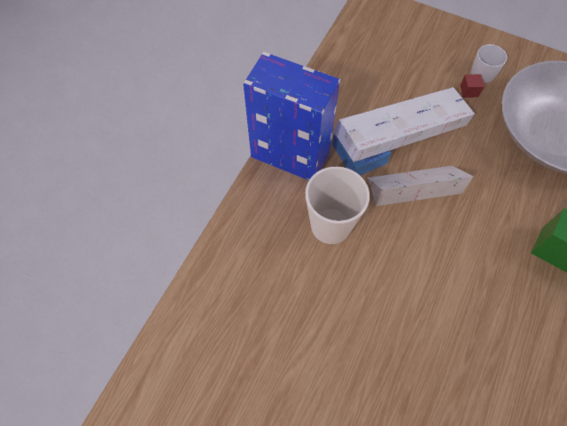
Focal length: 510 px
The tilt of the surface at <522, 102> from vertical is 55 degrees.
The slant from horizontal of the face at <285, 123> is 90 degrees.
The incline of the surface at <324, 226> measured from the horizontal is 83 degrees.
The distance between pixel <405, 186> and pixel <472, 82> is 0.218 m.
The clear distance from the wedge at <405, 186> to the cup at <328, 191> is 0.035 m.
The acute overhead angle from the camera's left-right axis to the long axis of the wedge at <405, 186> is 9 degrees.
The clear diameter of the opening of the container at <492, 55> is 0.039 m.
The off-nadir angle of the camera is 26 degrees.
